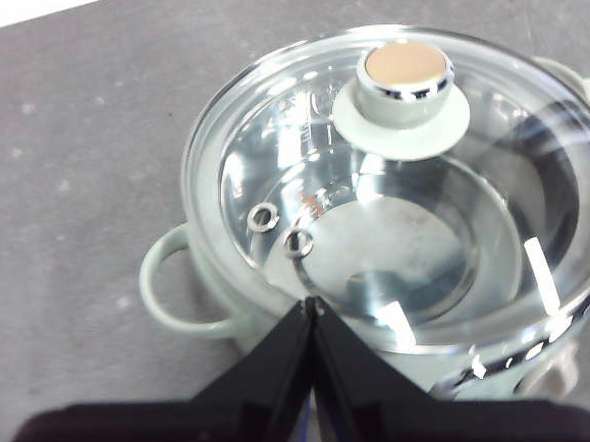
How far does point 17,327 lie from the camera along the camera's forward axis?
376 mm

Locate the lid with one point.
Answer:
(406, 187)

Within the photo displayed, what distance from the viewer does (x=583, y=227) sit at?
0.240m

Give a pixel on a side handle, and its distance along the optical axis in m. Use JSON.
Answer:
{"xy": [166, 290], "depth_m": 0.386}

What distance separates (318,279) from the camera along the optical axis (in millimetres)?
290

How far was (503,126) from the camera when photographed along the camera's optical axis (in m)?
0.309

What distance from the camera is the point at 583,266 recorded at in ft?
0.715

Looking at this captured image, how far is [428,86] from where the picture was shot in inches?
8.33

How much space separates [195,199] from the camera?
0.259 meters

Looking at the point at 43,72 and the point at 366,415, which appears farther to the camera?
the point at 43,72

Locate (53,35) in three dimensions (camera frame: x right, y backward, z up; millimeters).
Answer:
(-320, -628, 248)

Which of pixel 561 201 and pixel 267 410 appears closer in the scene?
pixel 267 410

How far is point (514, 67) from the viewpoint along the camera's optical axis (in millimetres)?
300

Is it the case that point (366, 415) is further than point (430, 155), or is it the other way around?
point (430, 155)

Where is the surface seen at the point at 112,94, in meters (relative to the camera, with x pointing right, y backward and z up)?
(-0.210, -0.544, 0.147)

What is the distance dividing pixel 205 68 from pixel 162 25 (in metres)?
0.118

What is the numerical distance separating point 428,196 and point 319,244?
8.9 cm

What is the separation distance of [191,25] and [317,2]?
0.172m

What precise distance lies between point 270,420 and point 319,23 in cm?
59.6
